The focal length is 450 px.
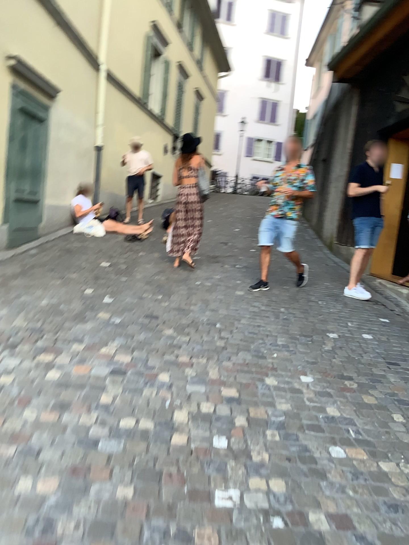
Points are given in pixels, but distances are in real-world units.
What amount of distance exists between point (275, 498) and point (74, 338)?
1943 mm

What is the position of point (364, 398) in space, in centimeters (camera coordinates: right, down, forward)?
(103, 85, 291)

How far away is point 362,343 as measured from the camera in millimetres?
3947

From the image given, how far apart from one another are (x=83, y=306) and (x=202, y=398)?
1.74 metres

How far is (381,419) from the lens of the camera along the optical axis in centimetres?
266

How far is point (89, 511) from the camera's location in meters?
1.73

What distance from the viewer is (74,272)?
4.78 metres

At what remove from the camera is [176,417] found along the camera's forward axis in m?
2.42

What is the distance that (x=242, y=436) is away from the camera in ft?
7.62

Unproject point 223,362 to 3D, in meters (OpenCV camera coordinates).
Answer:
(0.14, 0.68, 3.21)

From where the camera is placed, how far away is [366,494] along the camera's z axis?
6.61 ft

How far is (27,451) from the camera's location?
6.60ft

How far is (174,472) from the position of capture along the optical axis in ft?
6.54

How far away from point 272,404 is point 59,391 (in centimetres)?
124

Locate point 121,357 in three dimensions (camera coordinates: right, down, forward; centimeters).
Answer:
(-56, 62, 308)

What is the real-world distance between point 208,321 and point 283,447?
186 cm

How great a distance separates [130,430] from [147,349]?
3.42 ft

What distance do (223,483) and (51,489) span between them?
0.72 metres
